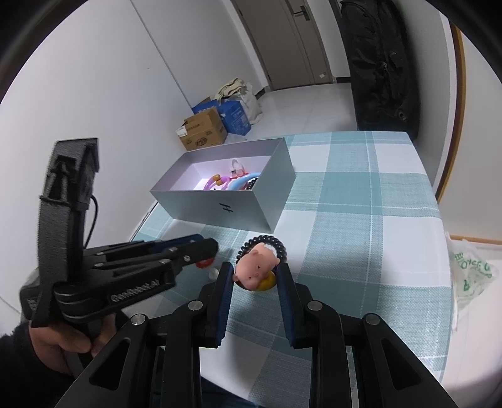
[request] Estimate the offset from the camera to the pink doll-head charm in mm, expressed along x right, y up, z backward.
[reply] 0, -28, -113
